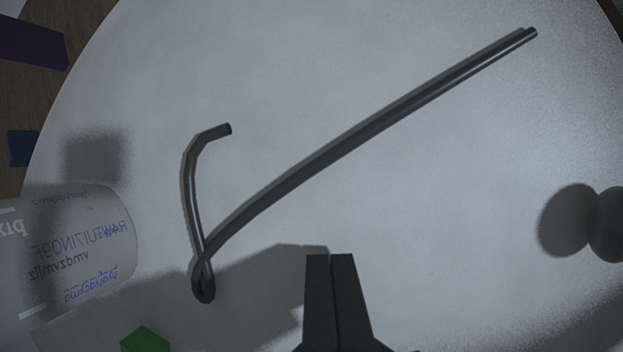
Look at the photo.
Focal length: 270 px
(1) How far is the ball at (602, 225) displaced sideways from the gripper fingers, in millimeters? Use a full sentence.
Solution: The left/right displacement of the ball at (602, 225) relative to the tool tip is 128 millimeters right.
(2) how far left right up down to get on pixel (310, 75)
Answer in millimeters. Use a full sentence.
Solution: For the TCP to aim directly at pixel (310, 75), the required in-plane correction is 6 millimeters left and 72 millimeters up.
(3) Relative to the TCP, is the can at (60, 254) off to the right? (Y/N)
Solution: N
